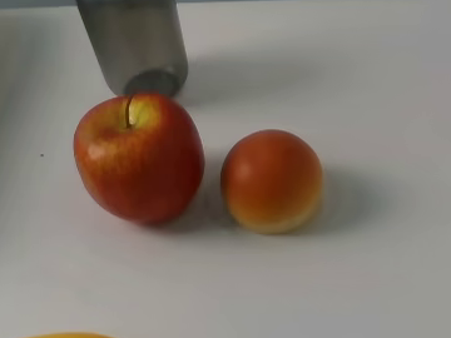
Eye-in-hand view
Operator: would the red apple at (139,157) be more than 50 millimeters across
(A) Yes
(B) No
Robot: (A)
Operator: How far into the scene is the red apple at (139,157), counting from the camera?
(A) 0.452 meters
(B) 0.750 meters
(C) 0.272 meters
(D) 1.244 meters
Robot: (A)
